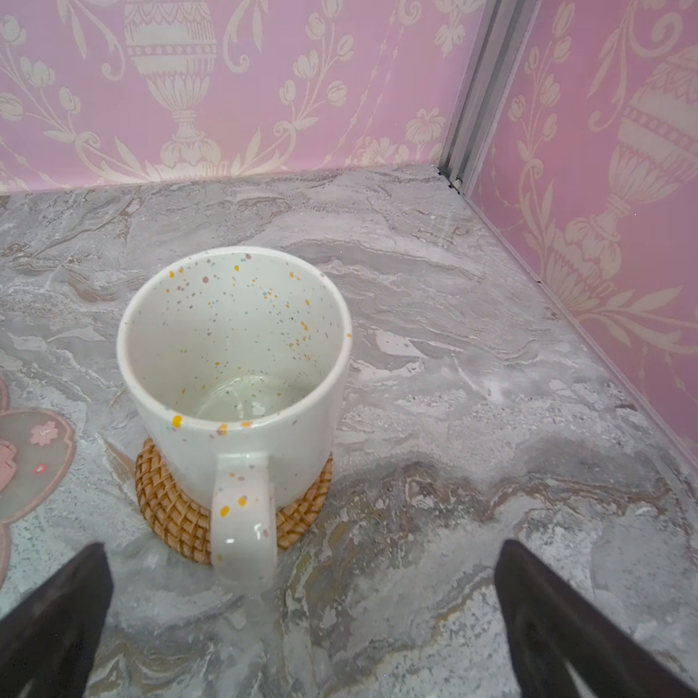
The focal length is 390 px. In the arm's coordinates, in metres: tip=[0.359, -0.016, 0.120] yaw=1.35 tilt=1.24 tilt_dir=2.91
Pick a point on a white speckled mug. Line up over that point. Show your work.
White speckled mug: at (233, 374)
Where the gripper would land: (292, 646)
Gap right in the image: about -0.035 m
Gap up in the image: about 0.120 m
Image right, in the arm's axes = (cos(yaw), sin(yaw)) = (cos(1.35), sin(1.35)) = (0.219, 0.976)
Image up, in the arm's axes = (-sin(yaw), cos(yaw)) = (-0.976, 0.219)
Move = gap right * image right + gap up * image up = -0.035 * (0.219, 0.976) + 0.120 * (-0.976, 0.219) = (-0.125, -0.008) m
Goal = tip + move = (0.359, -0.016) + (-0.125, -0.008) = (0.234, -0.024) m
Length of the move = sqrt((-0.125)^2 + (-0.008)^2) = 0.125 m
Lined up to begin with (within 0.02 m)? 0.125 >= 0.02, so no
